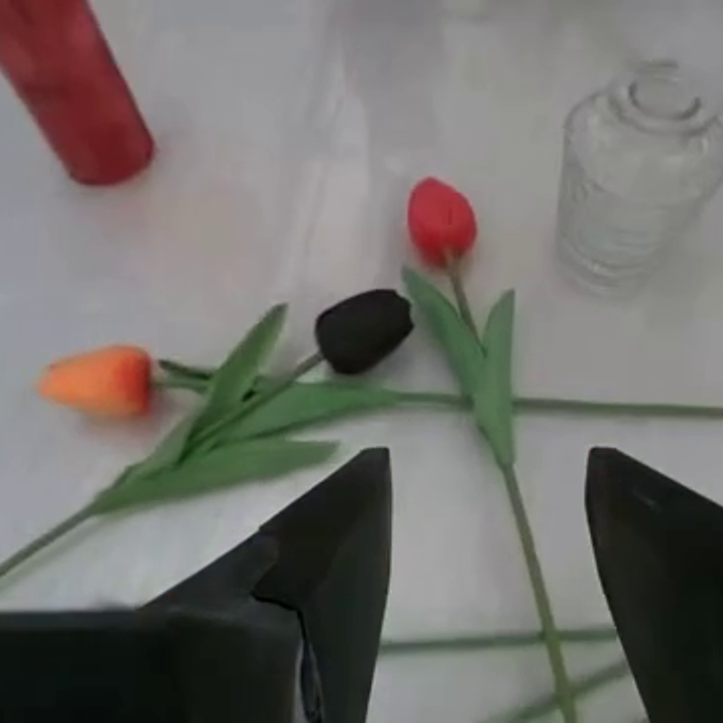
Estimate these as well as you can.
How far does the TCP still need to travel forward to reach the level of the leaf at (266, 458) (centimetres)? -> It's 14.7 cm.
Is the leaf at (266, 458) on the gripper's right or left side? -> I'm going with left.
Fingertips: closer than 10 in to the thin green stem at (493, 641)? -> Yes.
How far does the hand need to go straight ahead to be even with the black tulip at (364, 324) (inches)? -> It's 7.0 in.
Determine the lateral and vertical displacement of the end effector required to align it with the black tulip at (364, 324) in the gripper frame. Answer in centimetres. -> Move the gripper 3.9 cm left and 2.4 cm down.
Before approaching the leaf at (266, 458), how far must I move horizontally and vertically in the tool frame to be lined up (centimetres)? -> To line the gripper up with the leaf at (266, 458) in its own frame, it should move 8.0 cm left and 7.4 cm down.
